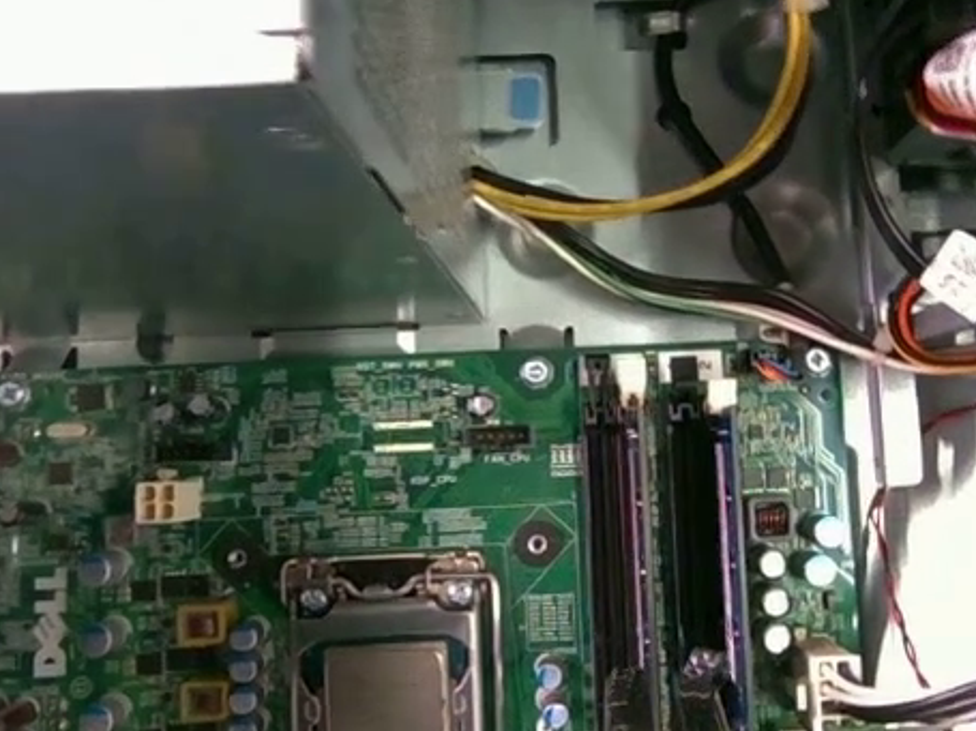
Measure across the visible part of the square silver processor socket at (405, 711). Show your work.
Real size ≈ 3.0 cm
Opposite edges: (324, 715), (450, 710)
Apparent size = √((450 − 324)² + (715 − 710)²) = 126 px
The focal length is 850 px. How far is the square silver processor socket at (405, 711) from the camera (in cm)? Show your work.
Distance from the camera = focal length × real size / apparent size = 850 × 3.0 / 126 = 20.2 cm
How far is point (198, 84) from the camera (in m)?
0.079
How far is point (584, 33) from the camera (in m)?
0.239
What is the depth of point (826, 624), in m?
0.208
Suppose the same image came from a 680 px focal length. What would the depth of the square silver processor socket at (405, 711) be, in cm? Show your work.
Distance from the camera = focal length × real size / apparent size = 680 × 3.0 / 126 = 16.2 cm
